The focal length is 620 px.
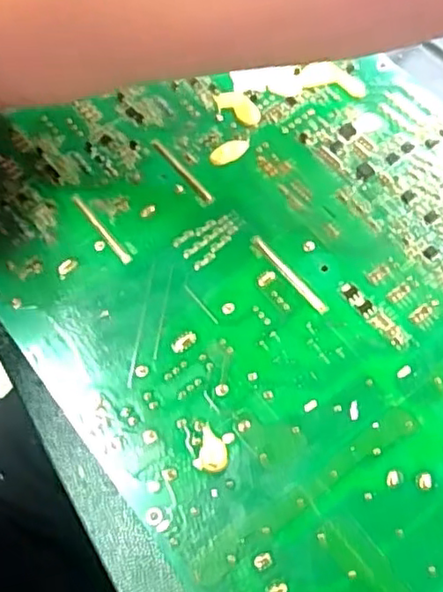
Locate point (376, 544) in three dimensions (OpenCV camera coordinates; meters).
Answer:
(0.055, 0.089, 0.208)

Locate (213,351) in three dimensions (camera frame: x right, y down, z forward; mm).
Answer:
(-3, 23, 255)

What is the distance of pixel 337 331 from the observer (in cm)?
24.8

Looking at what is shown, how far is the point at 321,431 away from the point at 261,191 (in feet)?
0.380

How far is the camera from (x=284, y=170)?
0.950ft

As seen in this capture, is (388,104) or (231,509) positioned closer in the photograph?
(231,509)

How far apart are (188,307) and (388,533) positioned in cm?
12.3

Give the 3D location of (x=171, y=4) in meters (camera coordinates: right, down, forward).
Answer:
(-0.012, -0.076, 0.176)

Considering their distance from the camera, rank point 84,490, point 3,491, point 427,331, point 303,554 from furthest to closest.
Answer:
1. point 3,491
2. point 84,490
3. point 427,331
4. point 303,554

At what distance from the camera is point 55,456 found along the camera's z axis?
292mm

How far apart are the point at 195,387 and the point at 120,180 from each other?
113mm

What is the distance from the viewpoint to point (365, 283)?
25.5 cm

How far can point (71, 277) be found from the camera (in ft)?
0.936

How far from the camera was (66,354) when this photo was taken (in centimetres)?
27.0

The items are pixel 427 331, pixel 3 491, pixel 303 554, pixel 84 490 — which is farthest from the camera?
pixel 3 491

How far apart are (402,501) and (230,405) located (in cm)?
7.6

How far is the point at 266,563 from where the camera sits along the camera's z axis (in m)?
0.212

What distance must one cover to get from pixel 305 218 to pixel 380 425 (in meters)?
0.099

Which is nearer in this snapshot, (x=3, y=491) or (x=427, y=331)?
(x=427, y=331)

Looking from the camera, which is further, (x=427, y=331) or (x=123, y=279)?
(x=123, y=279)

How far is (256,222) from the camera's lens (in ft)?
0.918

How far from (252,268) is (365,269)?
0.159 ft

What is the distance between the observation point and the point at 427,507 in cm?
20.9
